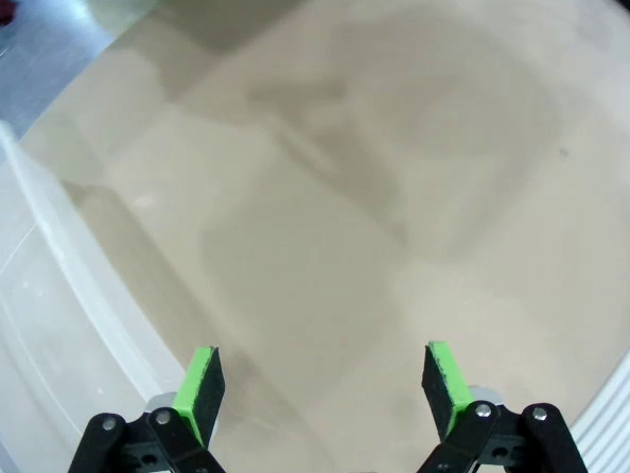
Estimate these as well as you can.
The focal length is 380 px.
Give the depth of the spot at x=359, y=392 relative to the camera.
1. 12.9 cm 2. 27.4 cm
2.
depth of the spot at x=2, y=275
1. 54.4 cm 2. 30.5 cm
2.
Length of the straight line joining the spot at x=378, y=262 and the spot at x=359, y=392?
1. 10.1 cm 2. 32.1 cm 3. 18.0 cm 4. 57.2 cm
1.
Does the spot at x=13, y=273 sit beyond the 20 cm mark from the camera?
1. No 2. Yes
2.
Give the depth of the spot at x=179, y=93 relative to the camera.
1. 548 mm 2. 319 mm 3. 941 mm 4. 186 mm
2.
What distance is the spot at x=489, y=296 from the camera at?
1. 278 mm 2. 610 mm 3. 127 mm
1.
